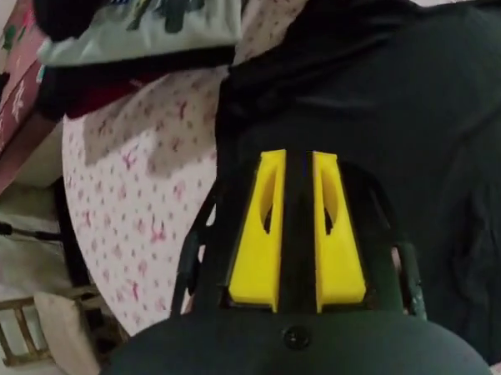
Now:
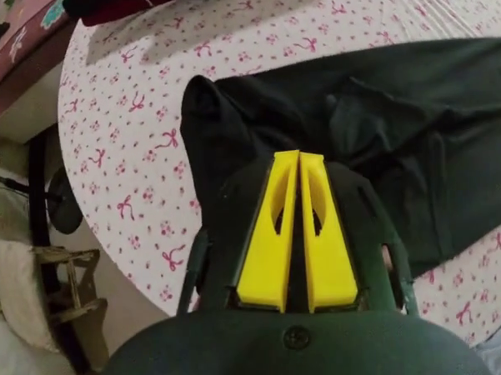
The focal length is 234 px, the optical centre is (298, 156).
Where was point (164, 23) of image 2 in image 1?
[165, 110]
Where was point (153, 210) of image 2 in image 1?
hidden
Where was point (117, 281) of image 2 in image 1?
hidden
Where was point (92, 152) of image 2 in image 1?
[123, 280]
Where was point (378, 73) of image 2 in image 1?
[452, 178]
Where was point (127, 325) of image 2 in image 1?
hidden
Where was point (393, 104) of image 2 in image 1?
[468, 221]
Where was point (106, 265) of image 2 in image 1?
hidden
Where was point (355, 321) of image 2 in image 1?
on the gripper
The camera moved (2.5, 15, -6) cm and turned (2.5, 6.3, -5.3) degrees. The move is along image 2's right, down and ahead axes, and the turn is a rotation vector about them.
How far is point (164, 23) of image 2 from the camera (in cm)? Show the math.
In image 1: (165, 110)
Lens distortion: too large to triangulate
Depth by eye ≈ 30.4 cm
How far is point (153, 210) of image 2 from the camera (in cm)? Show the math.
In image 1: hidden, so can't triangulate
Depth by eye ≈ 23.4 cm
